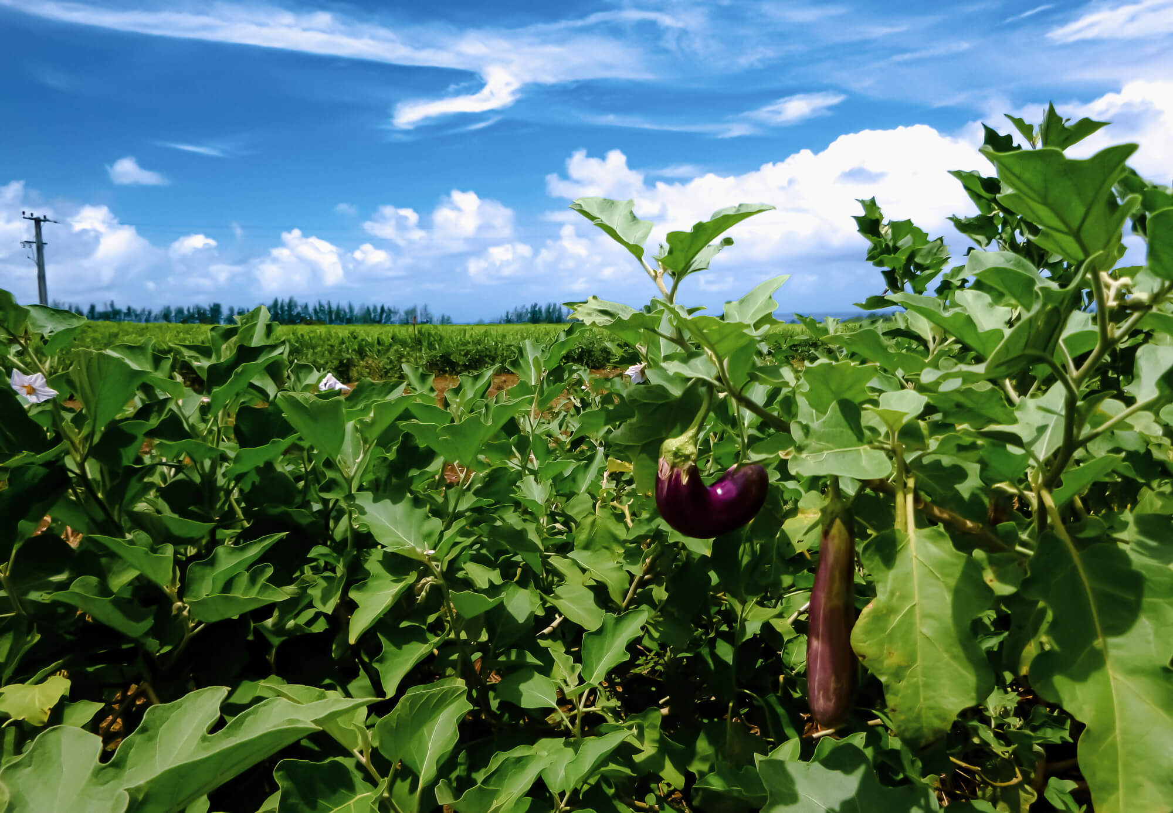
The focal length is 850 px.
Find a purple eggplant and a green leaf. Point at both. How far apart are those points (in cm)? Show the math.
Purple eggplant: at (833, 620), depth ~ 72.6 cm
Green leaf: at (922, 629), depth ~ 67.1 cm
Difference in the image plane ~ 5.4 cm
Depth difference = 72.6 - 67.1 = 5.5 cm
Total distance = sqrt(difference in the image plane**2 + depth difference**2) = sqrt(5.4**2 + 5.5**2) = 7.7 cm
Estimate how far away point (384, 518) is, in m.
0.940
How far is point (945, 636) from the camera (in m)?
0.666
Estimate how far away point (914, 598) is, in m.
0.682
